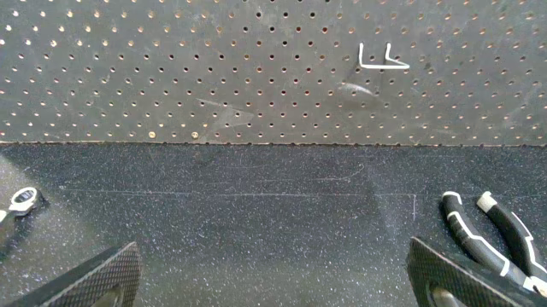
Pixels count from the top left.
The left-right offset of the pliers at (526, 273) with respect to the end effector is 7.4 inches right.
Taken left-right from the claw, the pegboard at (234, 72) is located 2.0 inches left.
The pliers at (526, 273) are at a depth of 8.1 inches.
For the fingertips to be even with the pegboard, the arm must advance 9.0 inches.
